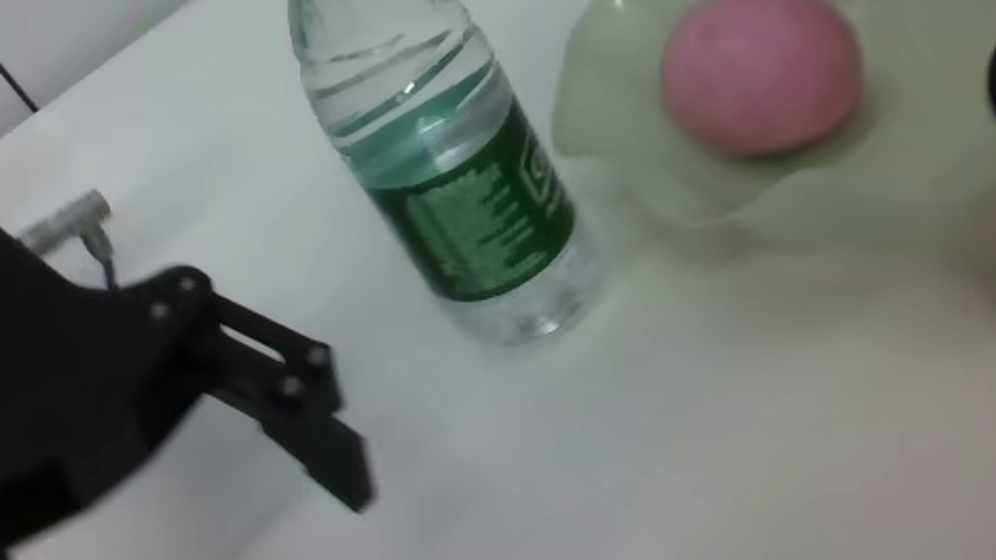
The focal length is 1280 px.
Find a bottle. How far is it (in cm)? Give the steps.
Pixel: (415, 106)
Endpoints: (334, 145), (494, 59)
Span in the image = √((494 − 334)² + (145 − 59)²) = 182 px
Real span ≈ 5.6 cm
Distance from the camera = focal length × real span ÷ span in the image = 1280 × 5.6 ÷ 182 = 39.4 cm
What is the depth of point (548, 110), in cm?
54.4
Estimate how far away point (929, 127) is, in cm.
42.7
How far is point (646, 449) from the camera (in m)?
0.382
